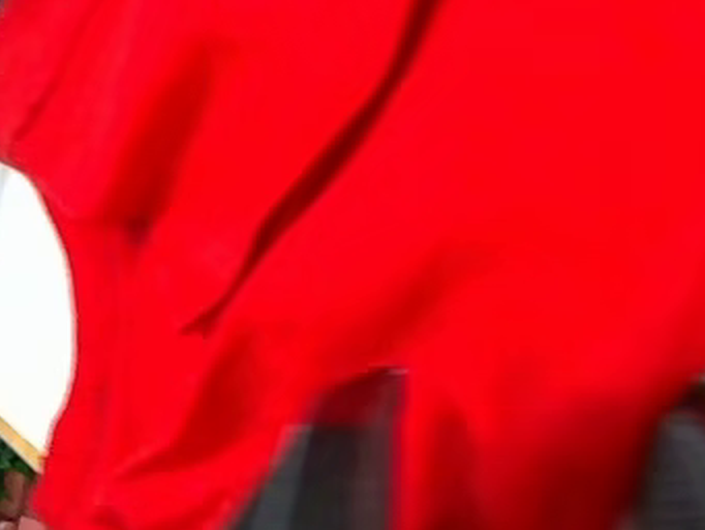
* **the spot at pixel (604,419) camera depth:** 8 centimetres.
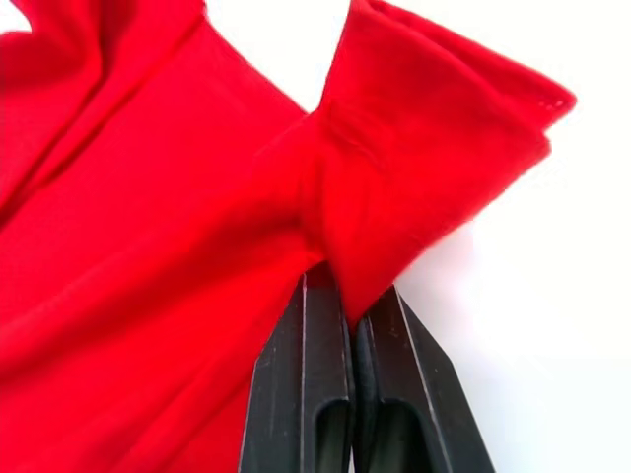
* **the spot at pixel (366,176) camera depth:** 7 centimetres.
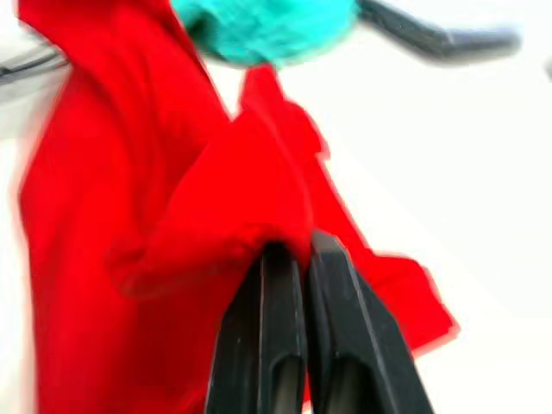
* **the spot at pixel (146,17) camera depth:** 24 centimetres.
